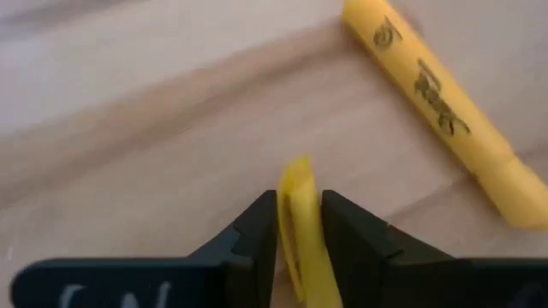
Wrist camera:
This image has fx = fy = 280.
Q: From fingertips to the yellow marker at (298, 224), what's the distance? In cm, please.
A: Something like 0.9 centimeters.
